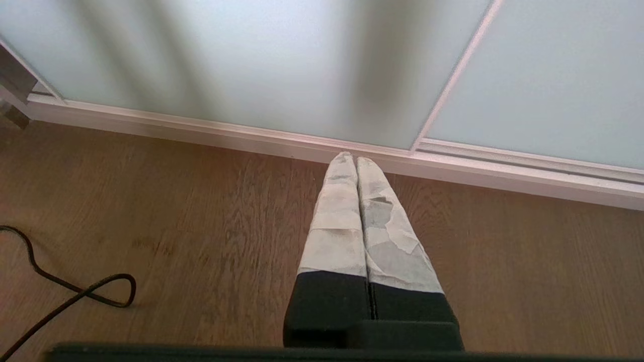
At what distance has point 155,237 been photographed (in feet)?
2.251

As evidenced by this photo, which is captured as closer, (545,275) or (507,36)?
(507,36)

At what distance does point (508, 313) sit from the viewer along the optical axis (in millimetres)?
678

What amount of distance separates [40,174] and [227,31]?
0.590 m

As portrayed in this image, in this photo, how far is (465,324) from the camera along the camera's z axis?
66.1 centimetres

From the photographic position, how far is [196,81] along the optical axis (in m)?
0.607

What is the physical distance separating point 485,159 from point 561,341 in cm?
41.0

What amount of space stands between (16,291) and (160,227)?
0.925ft

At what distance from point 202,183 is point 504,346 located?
73.6 cm

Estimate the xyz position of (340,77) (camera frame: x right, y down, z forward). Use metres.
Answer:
(0.029, -0.178, 0.551)

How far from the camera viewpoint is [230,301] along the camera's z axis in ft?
2.111

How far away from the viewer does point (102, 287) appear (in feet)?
2.087

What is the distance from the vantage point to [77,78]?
645mm

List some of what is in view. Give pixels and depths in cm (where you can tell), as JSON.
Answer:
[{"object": "black cable", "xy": [84, 292]}, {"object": "sliding wardrobe door", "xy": [241, 66], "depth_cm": 55.5}, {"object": "wooden floor", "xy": [201, 225], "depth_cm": 70.4}]

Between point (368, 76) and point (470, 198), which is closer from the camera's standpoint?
point (368, 76)

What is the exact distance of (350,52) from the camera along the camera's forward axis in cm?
49.8

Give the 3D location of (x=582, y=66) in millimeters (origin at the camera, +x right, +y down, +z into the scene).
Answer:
(382, -170, 470)

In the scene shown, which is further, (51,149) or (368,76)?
(51,149)
